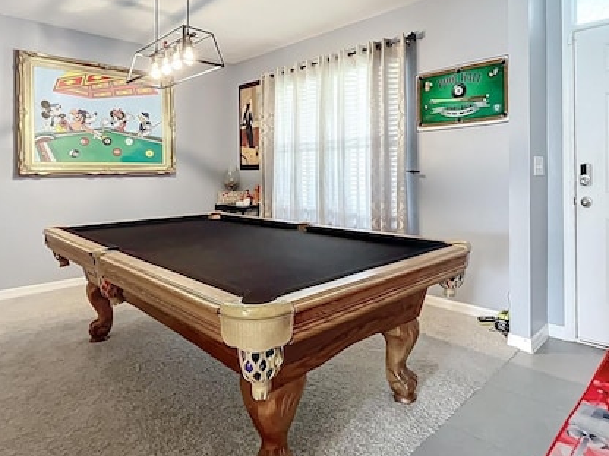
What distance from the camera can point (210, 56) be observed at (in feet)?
15.0

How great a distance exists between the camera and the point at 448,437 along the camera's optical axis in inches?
66.4

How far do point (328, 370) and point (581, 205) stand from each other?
1841 mm

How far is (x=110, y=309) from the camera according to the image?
110 inches

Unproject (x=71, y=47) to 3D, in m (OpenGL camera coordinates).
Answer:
(-2.24, 1.77, -3.85)

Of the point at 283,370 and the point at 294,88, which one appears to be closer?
the point at 283,370

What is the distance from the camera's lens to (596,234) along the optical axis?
234 centimetres

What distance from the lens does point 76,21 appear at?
11.8ft

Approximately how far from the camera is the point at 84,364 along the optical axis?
97.1 inches

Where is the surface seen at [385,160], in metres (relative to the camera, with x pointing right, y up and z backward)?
(0.70, 0.59, -3.29)

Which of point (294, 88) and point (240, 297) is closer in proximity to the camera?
point (240, 297)

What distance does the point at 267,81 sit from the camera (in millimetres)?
4307

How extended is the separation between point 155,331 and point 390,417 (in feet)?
5.81

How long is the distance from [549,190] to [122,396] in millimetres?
2712

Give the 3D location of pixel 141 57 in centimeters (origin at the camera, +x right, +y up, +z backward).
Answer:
(-175, 186, -425)

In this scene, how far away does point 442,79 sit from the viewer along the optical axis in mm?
2963

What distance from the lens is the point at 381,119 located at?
3.27 metres

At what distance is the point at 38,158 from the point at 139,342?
223 centimetres

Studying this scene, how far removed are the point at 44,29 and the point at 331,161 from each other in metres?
2.93

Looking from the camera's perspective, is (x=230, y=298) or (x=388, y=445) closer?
(x=230, y=298)

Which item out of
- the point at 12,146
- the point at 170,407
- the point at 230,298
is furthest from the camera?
the point at 12,146

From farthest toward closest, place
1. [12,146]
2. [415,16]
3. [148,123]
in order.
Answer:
[148,123] > [12,146] > [415,16]

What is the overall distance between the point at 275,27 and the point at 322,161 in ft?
4.46
